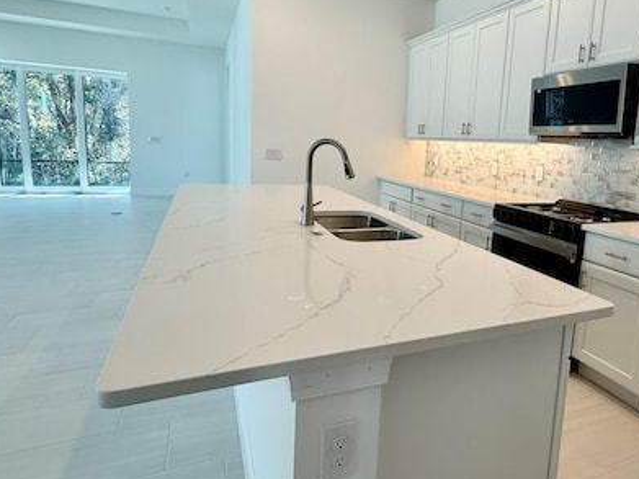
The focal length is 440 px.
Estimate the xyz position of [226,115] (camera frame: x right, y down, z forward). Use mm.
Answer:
(-1643, -2362, 8416)

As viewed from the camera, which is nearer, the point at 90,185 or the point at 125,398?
the point at 125,398

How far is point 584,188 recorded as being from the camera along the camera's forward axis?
2707 millimetres

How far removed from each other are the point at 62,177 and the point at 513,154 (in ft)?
27.7

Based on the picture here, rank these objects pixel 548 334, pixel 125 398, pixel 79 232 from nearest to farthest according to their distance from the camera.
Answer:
pixel 125 398 < pixel 548 334 < pixel 79 232

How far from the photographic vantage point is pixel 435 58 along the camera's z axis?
3918 millimetres

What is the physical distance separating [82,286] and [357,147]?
2.66m

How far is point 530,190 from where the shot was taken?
325cm

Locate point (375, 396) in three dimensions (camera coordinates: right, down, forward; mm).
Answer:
(123, 315, 912)

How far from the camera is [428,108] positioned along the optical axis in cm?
407

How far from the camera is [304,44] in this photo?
4.04 meters

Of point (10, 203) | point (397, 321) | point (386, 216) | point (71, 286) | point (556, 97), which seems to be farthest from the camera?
point (10, 203)

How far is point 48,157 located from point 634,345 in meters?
9.63

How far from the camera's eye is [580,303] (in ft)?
3.35

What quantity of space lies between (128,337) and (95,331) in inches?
101

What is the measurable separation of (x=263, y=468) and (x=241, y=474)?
577 millimetres

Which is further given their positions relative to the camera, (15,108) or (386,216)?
(15,108)

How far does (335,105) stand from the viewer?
424 centimetres

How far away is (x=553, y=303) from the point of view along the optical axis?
40.2 inches

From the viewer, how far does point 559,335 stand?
44.0 inches

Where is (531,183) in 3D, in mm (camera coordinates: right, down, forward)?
(1722, -448, 3227)

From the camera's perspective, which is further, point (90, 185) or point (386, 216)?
point (90, 185)

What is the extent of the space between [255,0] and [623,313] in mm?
3779
